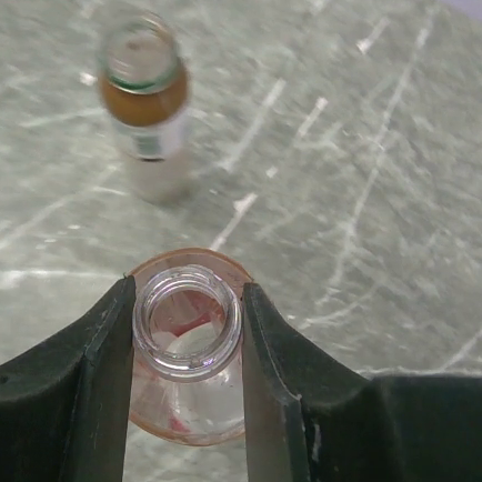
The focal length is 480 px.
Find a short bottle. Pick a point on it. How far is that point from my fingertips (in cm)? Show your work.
Where the fingertips would meet: at (189, 292), depth ≈ 14.9 cm
Short bottle: at (142, 68), depth ≈ 24.9 cm
Forward = object depth - fingertip depth = 24.9 - 14.9 = 10.0 cm
Right of the fingertips ≈ -2.8 cm
Down from the fingertips ≈ -10.4 cm
Distance = √(forward² + right² + down²) = √(10.0² + (-2.8)² + (-10.4)²) = 14.7 cm
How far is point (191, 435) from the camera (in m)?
0.165
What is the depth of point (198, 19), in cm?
44.5
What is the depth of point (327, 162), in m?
0.408
